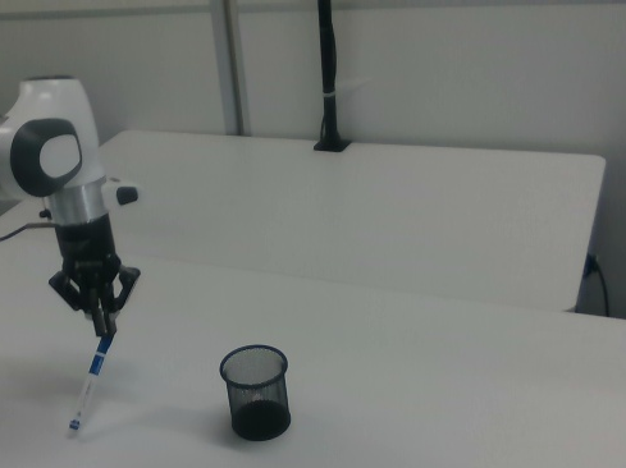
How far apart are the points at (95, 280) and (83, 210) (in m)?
0.108
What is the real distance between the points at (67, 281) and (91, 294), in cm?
3.9
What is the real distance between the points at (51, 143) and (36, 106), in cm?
5.5
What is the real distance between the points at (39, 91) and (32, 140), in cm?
8.3
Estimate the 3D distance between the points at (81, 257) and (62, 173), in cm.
14.3
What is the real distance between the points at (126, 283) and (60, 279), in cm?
10.1
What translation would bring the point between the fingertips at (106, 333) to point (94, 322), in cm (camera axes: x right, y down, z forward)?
-1.6, -1.5, -1.6
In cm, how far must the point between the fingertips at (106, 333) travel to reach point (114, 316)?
3.5
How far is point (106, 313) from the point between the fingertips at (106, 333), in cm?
3.8
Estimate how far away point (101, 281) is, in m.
1.062
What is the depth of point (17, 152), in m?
0.881
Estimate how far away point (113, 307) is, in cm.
108.9
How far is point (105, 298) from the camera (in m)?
1.075
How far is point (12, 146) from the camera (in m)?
0.879
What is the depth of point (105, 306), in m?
1.085
